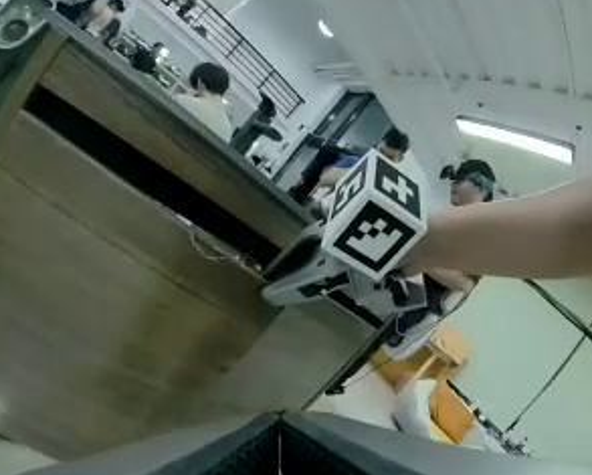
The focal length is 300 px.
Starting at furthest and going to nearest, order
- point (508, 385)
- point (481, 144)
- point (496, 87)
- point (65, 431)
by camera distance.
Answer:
1. point (481, 144)
2. point (508, 385)
3. point (496, 87)
4. point (65, 431)

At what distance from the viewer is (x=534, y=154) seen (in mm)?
2778

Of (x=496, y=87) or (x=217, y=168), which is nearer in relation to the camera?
(x=217, y=168)

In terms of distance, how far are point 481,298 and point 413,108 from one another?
8.529 ft

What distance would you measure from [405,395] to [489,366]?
149.2 centimetres

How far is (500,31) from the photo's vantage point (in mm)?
1955

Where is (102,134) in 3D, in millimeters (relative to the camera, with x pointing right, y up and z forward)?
(-199, 111, 277)

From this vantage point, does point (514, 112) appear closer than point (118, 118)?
No

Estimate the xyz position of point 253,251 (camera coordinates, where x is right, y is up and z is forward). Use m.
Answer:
(-0.062, -0.020, 0.441)

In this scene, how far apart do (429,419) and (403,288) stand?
100.57 inches

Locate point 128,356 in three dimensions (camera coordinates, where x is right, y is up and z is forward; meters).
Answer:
(-0.242, -0.171, 0.384)

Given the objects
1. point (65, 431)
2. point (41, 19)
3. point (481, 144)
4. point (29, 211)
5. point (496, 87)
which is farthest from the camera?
point (481, 144)

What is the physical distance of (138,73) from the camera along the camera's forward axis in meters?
0.269

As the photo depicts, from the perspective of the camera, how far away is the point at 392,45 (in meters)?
3.013

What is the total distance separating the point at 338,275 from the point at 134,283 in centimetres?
24.7

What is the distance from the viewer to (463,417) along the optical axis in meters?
2.342

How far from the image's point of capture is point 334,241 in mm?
261

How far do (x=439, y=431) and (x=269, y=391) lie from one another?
7.856 ft

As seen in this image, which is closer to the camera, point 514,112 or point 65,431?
point 65,431

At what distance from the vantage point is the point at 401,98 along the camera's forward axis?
367.7 cm

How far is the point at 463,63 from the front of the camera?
2.546 metres

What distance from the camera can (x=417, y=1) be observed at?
2.242 m

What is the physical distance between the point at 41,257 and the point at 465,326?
424.9 cm
